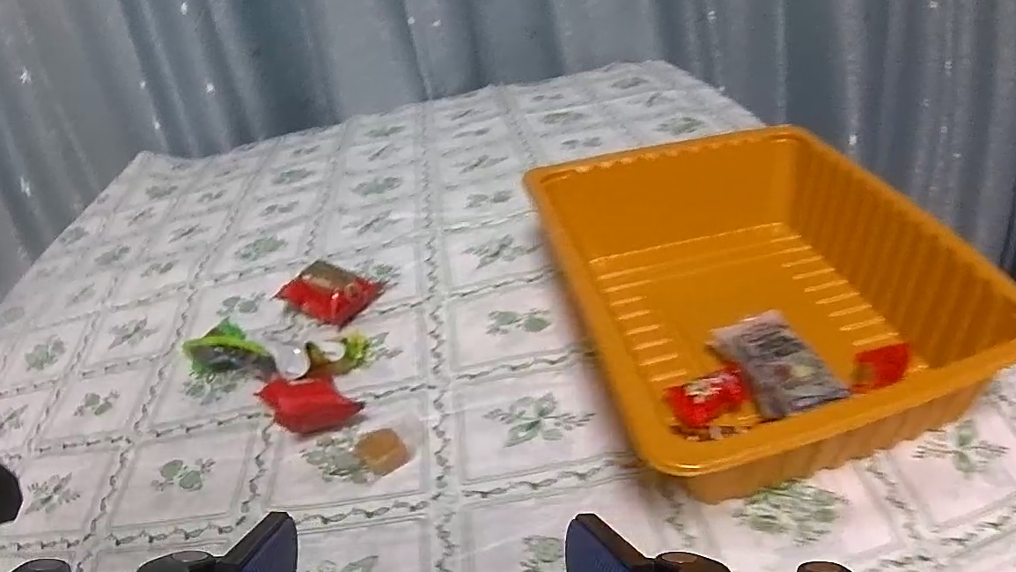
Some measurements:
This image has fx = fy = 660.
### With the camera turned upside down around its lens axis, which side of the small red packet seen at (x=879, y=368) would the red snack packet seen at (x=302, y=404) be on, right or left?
right

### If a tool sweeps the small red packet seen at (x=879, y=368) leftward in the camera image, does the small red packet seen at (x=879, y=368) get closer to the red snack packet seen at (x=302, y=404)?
yes

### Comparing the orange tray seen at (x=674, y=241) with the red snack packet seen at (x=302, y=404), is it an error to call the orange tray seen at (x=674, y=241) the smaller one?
yes

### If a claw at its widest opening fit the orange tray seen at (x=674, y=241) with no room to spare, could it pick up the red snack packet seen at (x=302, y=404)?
yes

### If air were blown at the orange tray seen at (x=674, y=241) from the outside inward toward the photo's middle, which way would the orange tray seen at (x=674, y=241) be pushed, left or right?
left

